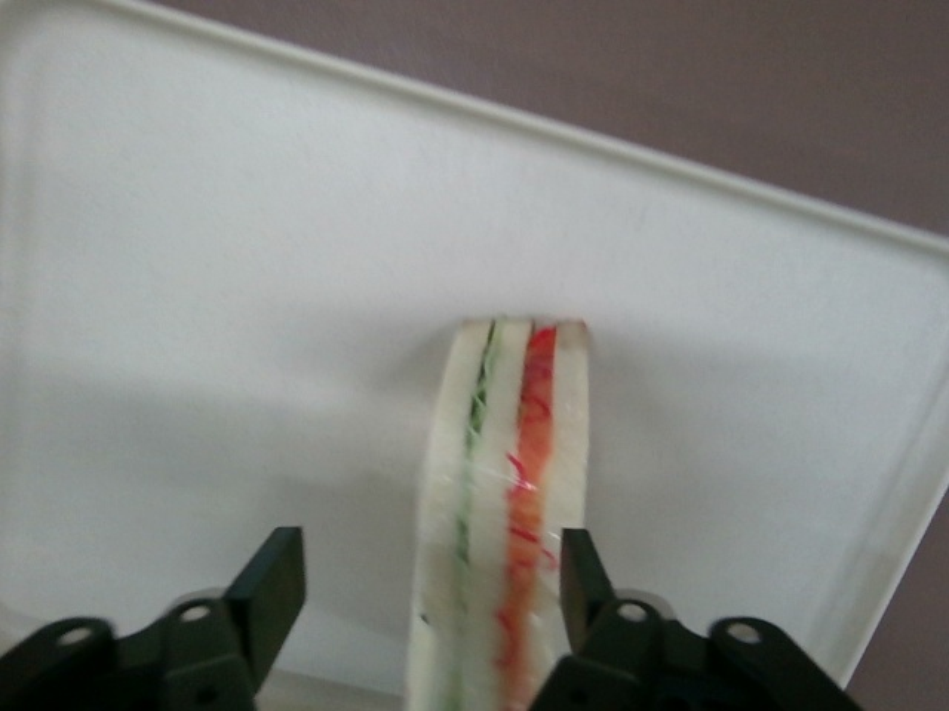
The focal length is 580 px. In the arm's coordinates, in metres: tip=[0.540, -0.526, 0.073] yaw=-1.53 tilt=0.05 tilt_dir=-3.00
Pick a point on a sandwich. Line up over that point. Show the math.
Sandwich: pixel (504, 502)
Spot straight below the gripper: (437, 531)
Gap right in the picture ≈ 0.020 m
Gap up in the picture ≈ 0.009 m
Picture right, in the arm's axes = (cos(yaw), sin(yaw)) = (cos(-1.53), sin(-1.53)) = (0.041, -0.999)
Picture up, in the arm's axes = (-sin(yaw), cos(yaw)) = (0.999, 0.041)
Move = gap right × picture right + gap up × picture up = 0.020 × (0.041, -0.999) + 0.009 × (0.999, 0.041) = (0.010, -0.020) m
New position = tip + move = (0.540, -0.526) + (0.010, -0.020) = (0.550, -0.546) m
Length of the move = √(0.010² + (-0.020)²) = 0.022 m
Lined up before moving (within 0.02 m)? 0.022 ≥ 0.02, so no
